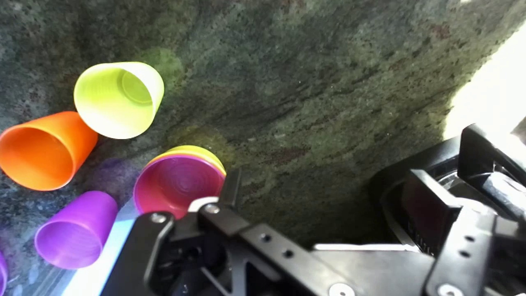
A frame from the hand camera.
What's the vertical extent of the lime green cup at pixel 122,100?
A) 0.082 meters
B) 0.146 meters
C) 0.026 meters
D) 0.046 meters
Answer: A)
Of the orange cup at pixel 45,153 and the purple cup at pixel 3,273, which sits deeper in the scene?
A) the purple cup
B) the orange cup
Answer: A)
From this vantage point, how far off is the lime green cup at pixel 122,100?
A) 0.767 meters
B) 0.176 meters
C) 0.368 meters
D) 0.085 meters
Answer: C)
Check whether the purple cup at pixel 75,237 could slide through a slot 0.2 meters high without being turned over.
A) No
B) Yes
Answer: B)
